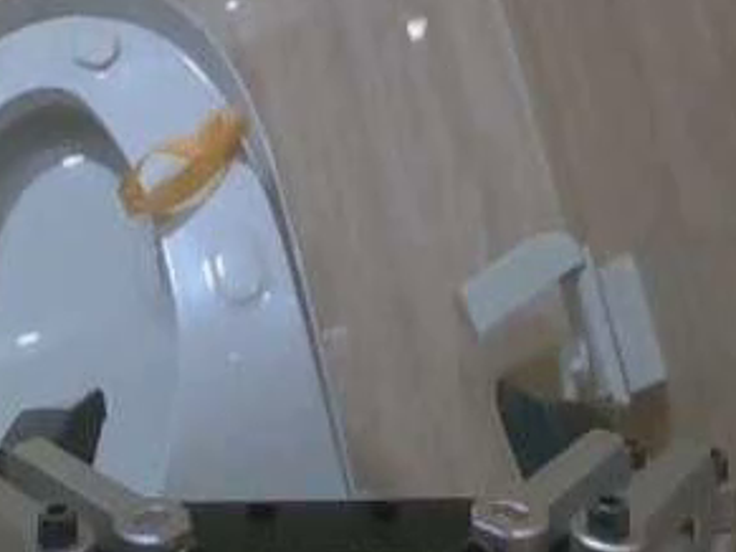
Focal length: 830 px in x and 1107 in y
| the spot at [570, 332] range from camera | 0.776 m. |
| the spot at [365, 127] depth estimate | 0.901 m. |
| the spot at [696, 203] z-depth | 0.552 m. |
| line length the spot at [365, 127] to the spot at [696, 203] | 0.419 m. |
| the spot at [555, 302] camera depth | 0.852 m. |
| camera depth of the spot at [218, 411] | 0.499 m. |
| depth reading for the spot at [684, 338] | 0.616 m. |
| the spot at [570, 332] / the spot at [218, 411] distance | 0.389 m. |
